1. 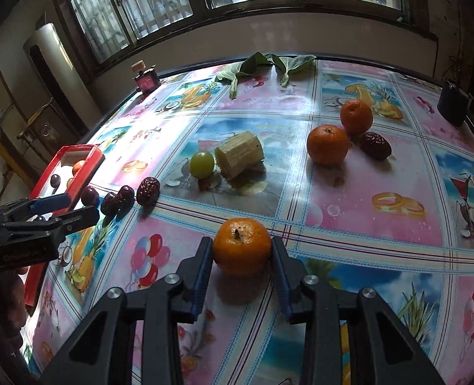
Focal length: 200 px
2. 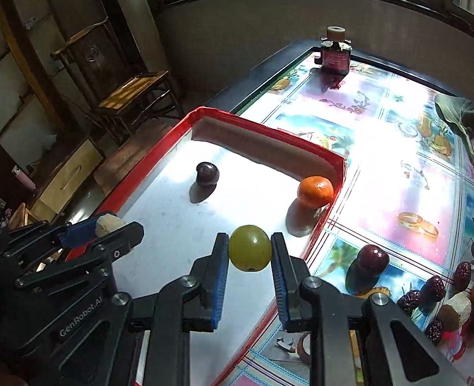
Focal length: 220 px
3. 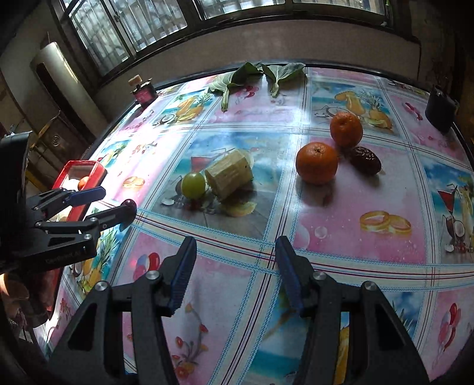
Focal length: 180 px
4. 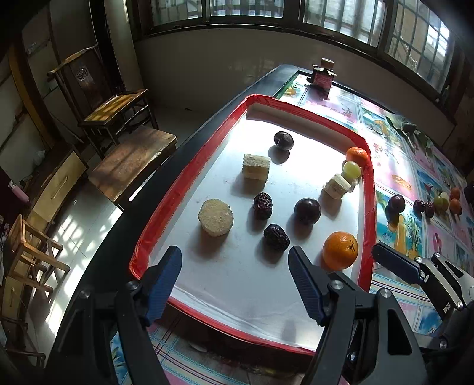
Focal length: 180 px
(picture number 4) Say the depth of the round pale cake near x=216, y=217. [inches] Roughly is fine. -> About 6 inches.
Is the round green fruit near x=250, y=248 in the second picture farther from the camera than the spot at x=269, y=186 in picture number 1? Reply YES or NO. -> NO.
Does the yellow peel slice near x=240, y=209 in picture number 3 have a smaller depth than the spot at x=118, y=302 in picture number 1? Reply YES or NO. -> NO.
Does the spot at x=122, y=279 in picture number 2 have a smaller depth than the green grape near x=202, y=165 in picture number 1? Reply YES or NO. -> NO.
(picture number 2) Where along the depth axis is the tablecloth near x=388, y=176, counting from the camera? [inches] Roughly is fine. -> About 8 inches.
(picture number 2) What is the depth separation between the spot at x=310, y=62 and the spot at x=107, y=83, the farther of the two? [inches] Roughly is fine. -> About 32 inches.
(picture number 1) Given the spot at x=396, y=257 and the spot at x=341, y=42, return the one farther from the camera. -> The spot at x=341, y=42.
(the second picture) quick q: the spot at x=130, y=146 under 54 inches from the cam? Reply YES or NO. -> YES.
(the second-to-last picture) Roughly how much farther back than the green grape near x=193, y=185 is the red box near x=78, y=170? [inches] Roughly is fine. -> About 6 inches.
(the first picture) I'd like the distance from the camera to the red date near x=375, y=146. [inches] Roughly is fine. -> About 6 inches.
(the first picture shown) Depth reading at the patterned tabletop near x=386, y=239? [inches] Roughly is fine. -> About 4 inches.
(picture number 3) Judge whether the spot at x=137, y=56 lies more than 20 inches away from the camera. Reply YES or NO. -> YES.
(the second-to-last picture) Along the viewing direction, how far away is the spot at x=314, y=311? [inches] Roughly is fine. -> About 2 inches.
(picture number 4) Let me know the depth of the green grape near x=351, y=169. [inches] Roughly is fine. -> About 8 inches.
